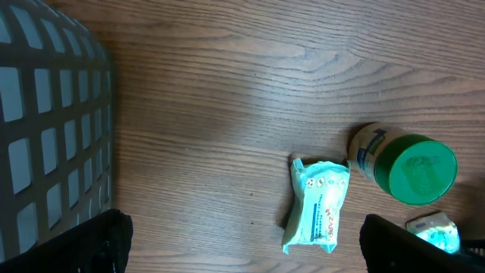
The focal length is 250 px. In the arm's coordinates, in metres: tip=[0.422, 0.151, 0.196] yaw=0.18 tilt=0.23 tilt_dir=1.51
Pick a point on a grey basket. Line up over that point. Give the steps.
Grey basket: at (46, 114)
Going straight down, the gripper lands at: (233, 125)
Offset right in the picture ≈ -0.107 m
Offset up in the picture ≈ 0.035 m
Picture right, in the arm's axes = (cos(yaw), sin(yaw)) = (cos(0.18), sin(0.18)) = (0.984, 0.179)
Picture up, in the arm's axes = (-sin(yaw), cos(yaw)) = (-0.179, 0.984)
Move = offset right · picture right + offset up · picture up = -0.107 · (0.984, 0.179) + 0.035 · (-0.179, 0.984) = (-0.112, 0.015) m
Target = tip + move = (0.422, 0.151) + (-0.112, 0.015) = (0.310, 0.166) m
Length of the move = √((-0.112)² + 0.015²) = 0.113 m
Already lined up (within 0.02 m)? 0.113 ≥ 0.02, so no
